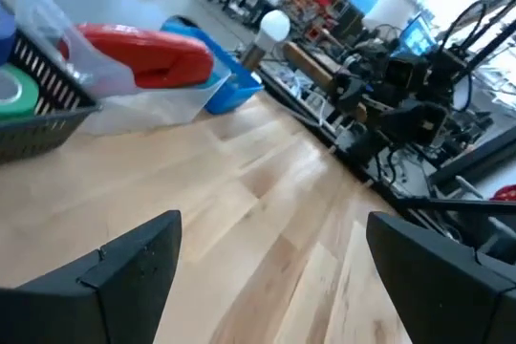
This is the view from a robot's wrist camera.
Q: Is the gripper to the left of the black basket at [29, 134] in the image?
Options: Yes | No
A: No
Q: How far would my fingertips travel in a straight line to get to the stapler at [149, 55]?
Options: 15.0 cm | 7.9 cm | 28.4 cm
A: 28.4 cm
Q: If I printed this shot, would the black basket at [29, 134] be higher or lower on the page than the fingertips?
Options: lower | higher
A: higher
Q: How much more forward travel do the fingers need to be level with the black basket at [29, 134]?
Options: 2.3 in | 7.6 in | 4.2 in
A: 4.2 in
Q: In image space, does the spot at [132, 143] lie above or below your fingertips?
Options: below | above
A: above
